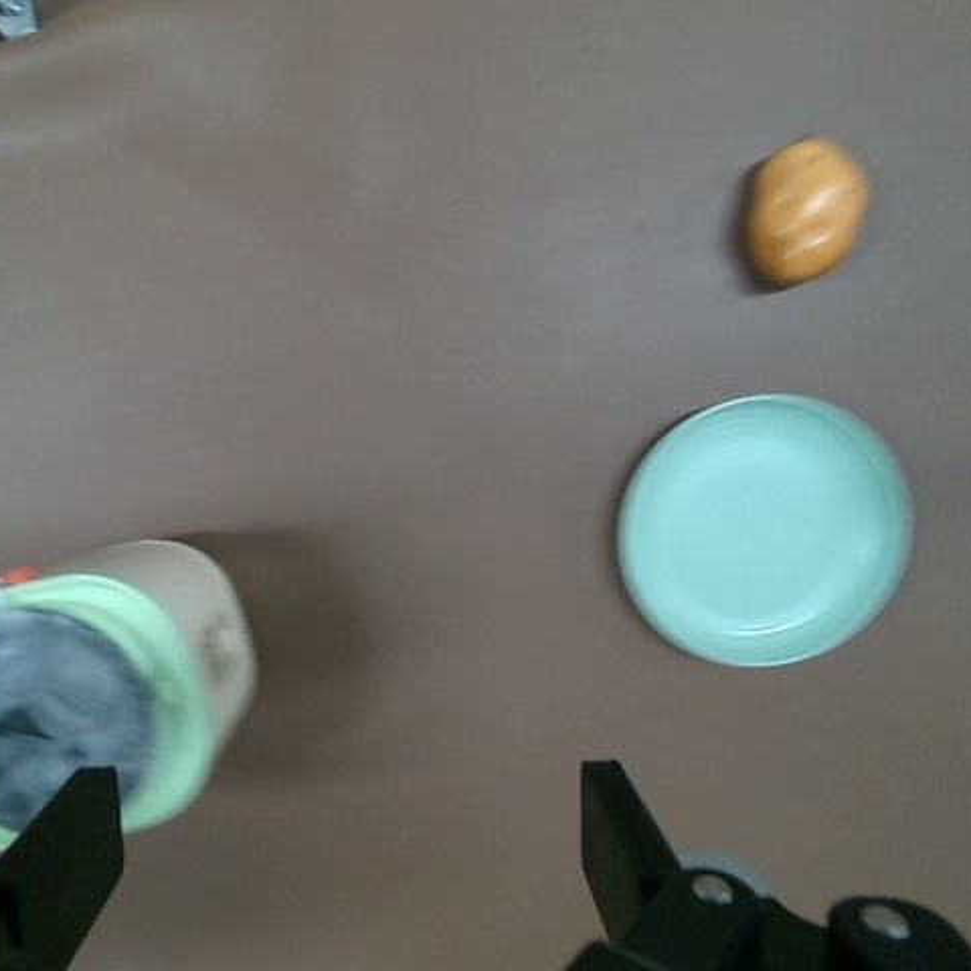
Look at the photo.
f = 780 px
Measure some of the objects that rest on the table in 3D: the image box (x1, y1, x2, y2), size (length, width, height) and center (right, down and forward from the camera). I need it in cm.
- turquoise plate: [617, 394, 912, 666]; [19.9, 19.4, 2.3]; [19.9, 3.4, 59.2] cm

